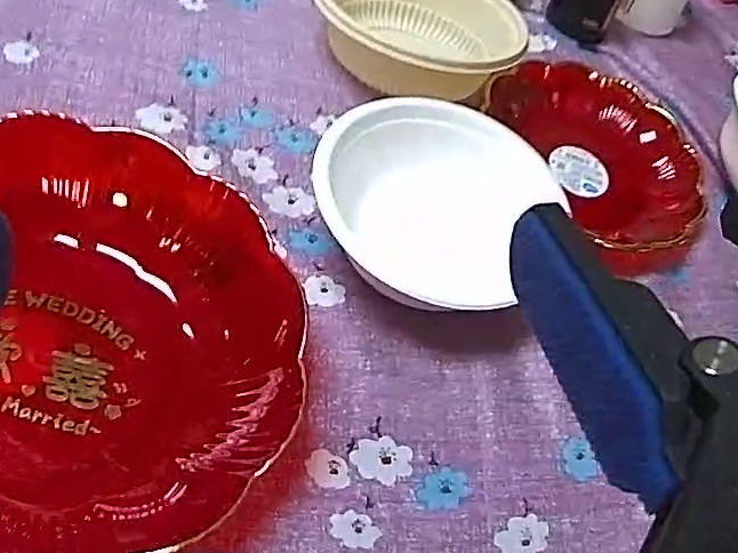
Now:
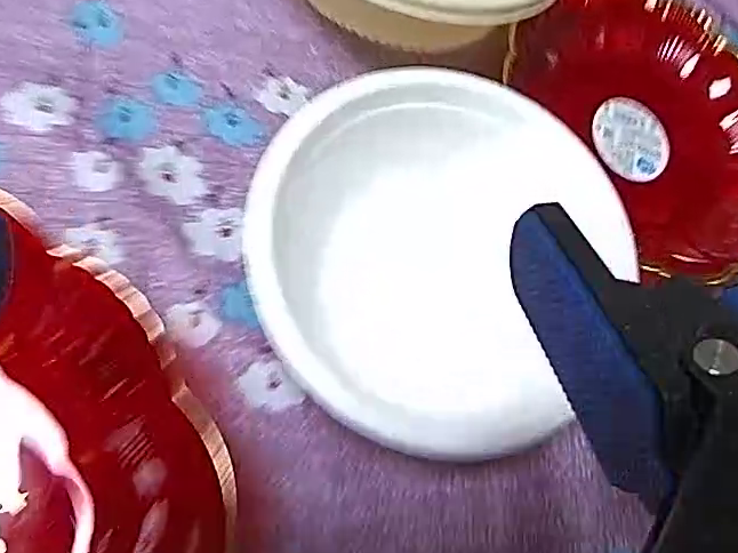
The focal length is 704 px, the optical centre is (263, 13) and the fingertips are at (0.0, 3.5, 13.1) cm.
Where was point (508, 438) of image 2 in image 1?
[483, 299]
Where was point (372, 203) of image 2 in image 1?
[395, 180]
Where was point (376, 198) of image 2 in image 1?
[397, 177]
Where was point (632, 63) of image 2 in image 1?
[580, 121]
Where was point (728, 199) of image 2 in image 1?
[654, 210]
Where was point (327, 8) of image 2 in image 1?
[359, 71]
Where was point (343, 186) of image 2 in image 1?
[371, 168]
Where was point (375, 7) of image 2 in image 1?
[393, 60]
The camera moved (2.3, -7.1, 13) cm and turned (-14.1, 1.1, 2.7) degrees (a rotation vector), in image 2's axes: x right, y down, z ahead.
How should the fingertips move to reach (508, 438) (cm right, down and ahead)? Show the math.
Same point in image 1: (483, 299)
Lens distortion: too large to triangulate
Depth by eye ≈ 16.0 cm
Right of the camera ≈ 6.8 cm
Down from the camera ≈ 11.7 cm
Offset = (right, down, depth) − fingertips = (6.8, 11.7, 16.0) − (0.0, 3.5, 13.1) = (6.8, 8.2, 2.9) cm
Between the fingers? no
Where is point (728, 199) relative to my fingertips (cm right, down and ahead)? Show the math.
Same point in image 1: (654, 210)
Lens distortion: large, but it has little effect on this depth
Without the rotation = (654, 210) rotated by (14.1, -1.1, -2.7) degrees = (628, 14)
Shift in y = 14 − 199 = -185 px
Pixels from centre = 14 − 13 = 1 px
Depth = (focal length × move down − pixels from centre × move ahead) / shift = (704 × (-7.1) − 1 × 13) / (-185) = (-4998.4 − 13) / (-185) = -5011.4 / (-185) = 27.1 cm
Right of the camera ≈ 22.0 cm
Down from the camera ≈ 8.8 cm
Offset = (right, down, depth) − fingertips = (22.0, 8.8, 27.1) − (0.0, 3.5, 13.1) = (22.0, 5.3, 14.0) cm
Between the fingers? no
